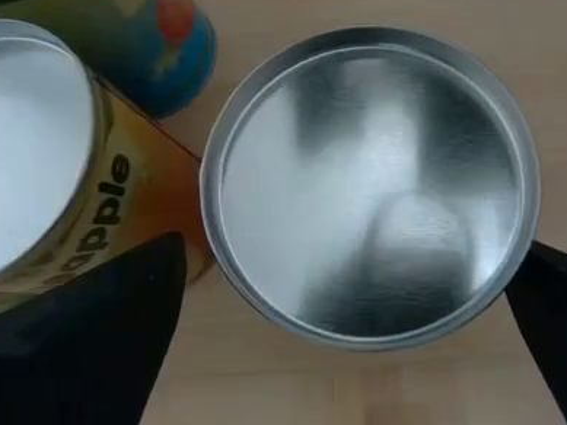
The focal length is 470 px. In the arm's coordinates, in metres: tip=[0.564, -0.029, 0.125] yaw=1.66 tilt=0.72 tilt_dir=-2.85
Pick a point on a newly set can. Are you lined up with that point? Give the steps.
Newly set can: pixel (370, 187)
Going straight down, the gripper lands at: (356, 262)
Error right in the picture ≈ 0.005 m
Error up in the picture ≈ 0.013 m
Picture right, in the arm's axes = (cos(yaw), sin(yaw)) = (cos(1.66), sin(1.66)) = (-0.089, 0.996)
Picture up, in the arm's axes = (-sin(yaw), cos(yaw)) = (-0.996, -0.089)
Move = error right · picture right + error up · picture up = 0.005 · (-0.089, 0.996) + 0.013 · (-0.996, -0.089) = (-0.013, 0.004) m
Goal = tip + move = (0.564, -0.029) + (-0.013, 0.004) = (0.551, -0.025) m
Length of the move = √((-0.013)² + 0.004²) = 0.014 m
Lined up (within 0.02 m)? 0.014 < 0.02, so yes
